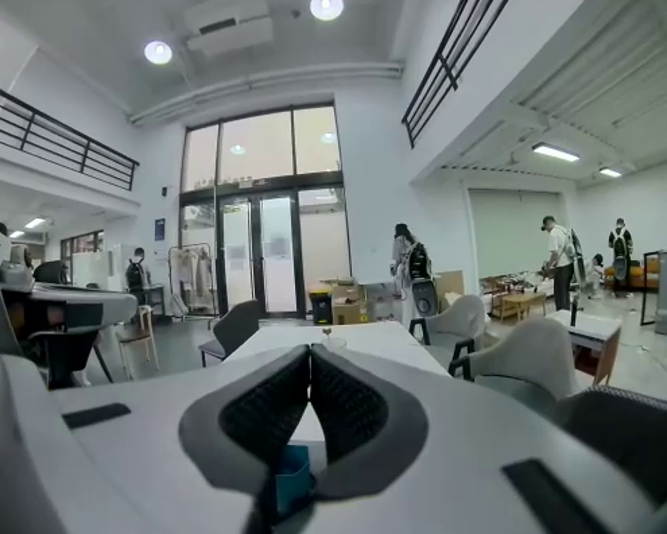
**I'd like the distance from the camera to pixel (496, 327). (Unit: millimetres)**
2862

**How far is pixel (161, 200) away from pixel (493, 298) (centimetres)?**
667.2

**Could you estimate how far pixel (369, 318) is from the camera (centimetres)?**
276.8

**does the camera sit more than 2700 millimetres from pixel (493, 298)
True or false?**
true

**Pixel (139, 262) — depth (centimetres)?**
253.4

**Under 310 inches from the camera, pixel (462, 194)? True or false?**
true

